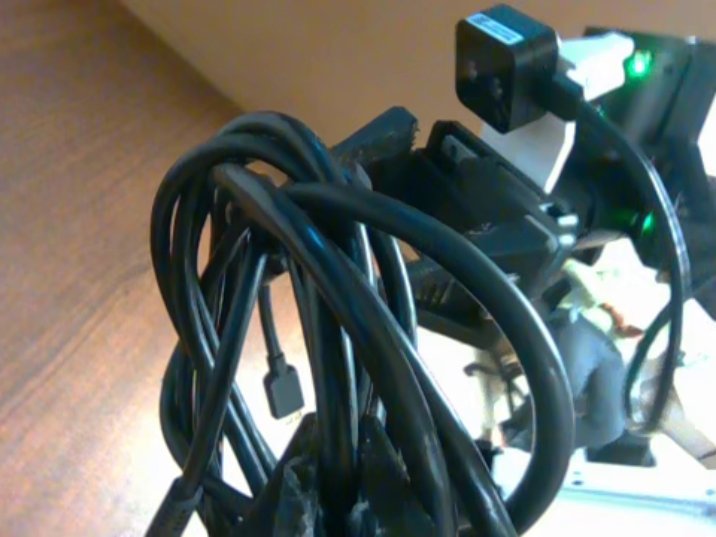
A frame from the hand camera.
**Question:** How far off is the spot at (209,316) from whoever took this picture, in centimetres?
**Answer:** About 13.1 cm.

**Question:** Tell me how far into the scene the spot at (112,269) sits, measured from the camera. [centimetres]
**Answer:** About 48.0 cm.

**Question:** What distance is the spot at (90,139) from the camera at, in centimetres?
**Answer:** About 55.3 cm.

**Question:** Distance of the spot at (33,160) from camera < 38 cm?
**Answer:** No.

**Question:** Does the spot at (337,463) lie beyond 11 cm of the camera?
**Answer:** No.

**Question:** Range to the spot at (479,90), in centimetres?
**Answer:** About 22.4 cm.

